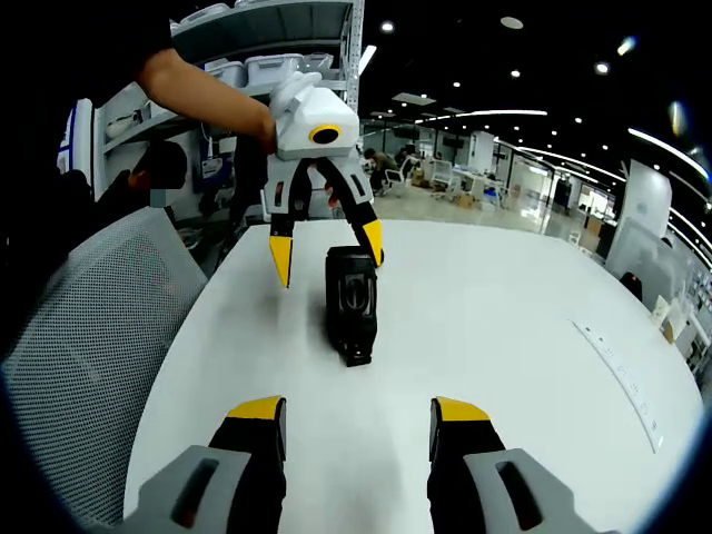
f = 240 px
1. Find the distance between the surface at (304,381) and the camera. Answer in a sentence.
It's about 0.194 m away.
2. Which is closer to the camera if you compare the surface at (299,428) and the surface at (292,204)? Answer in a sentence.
The surface at (299,428) sits closer.
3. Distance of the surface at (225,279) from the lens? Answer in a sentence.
I'd say 0.328 m.
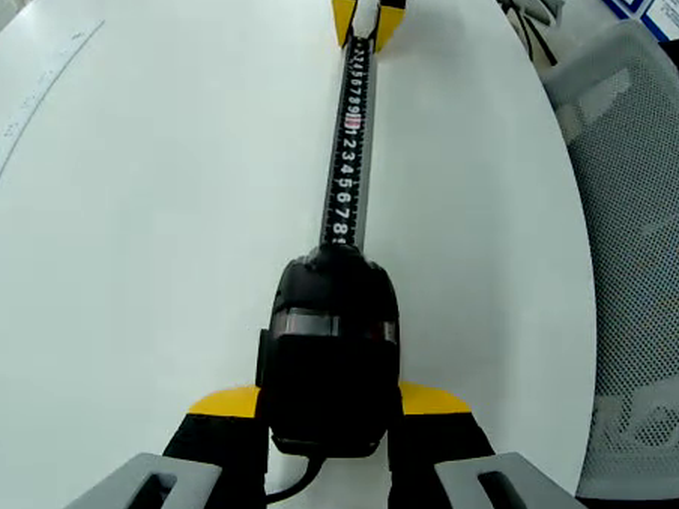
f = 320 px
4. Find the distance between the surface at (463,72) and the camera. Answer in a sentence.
It's about 0.262 m away.
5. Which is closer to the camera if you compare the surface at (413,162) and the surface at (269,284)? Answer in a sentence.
The surface at (269,284) sits closer.
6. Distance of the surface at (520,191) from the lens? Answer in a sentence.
I'd say 0.223 m.
